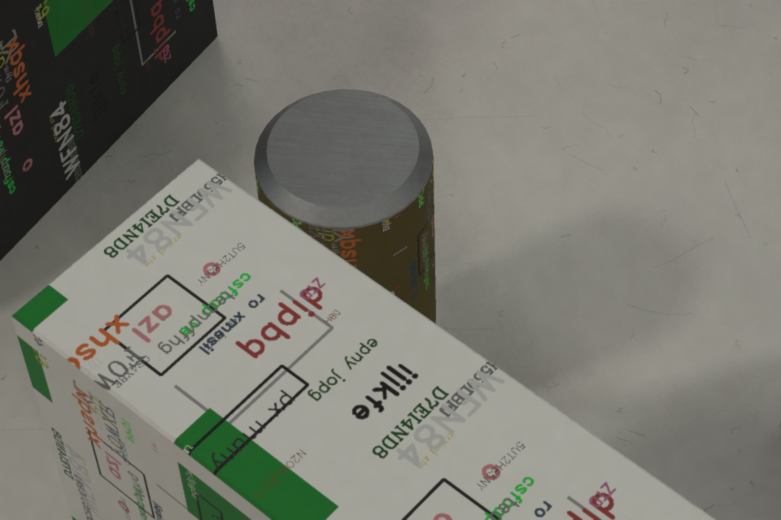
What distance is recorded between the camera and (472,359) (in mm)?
464

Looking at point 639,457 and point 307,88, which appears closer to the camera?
point 639,457

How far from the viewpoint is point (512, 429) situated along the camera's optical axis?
1.484ft

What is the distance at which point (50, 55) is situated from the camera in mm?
723

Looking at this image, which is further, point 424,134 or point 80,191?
point 80,191

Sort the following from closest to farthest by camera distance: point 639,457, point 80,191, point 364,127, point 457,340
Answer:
point 457,340, point 364,127, point 639,457, point 80,191

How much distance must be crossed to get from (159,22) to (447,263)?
142 millimetres

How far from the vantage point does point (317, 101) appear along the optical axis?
0.62 meters

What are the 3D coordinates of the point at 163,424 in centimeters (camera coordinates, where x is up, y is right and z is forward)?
(-3.6, -5.0, 45.6)

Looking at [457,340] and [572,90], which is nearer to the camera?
[457,340]

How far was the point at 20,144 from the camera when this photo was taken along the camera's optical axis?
73.3 cm

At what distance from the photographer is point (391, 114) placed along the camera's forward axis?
24.32 inches

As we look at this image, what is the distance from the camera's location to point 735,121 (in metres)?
0.79

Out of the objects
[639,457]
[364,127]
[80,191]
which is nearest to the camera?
[364,127]

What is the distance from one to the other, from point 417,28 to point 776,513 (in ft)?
0.82

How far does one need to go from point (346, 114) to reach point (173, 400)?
17.9 cm

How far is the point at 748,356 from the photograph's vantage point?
723mm

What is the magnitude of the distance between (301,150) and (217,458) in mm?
177

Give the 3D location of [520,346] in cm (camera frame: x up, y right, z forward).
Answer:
(-3.0, 4.6, 72.8)

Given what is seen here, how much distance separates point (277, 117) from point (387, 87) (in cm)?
18.6

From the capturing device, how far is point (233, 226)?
48.8 cm

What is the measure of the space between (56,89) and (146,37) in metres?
0.05

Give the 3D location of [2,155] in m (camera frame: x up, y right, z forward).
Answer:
(0.037, -0.136, 0.726)
